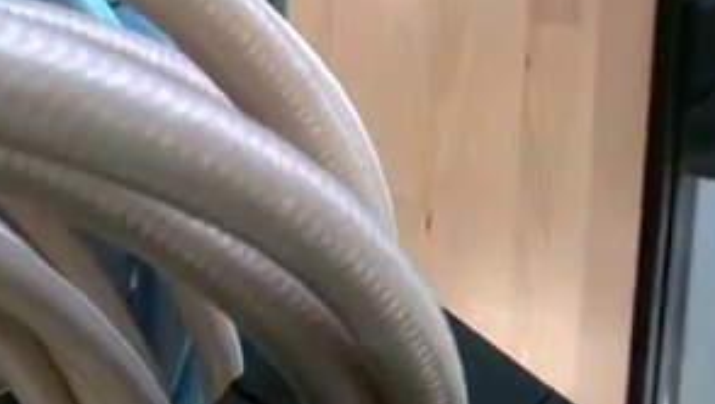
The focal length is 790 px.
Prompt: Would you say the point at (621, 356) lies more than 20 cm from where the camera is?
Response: yes

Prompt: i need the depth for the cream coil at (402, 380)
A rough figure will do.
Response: The depth is 7 cm.

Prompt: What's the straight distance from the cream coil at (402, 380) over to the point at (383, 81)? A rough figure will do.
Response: Straight line: 20 cm.

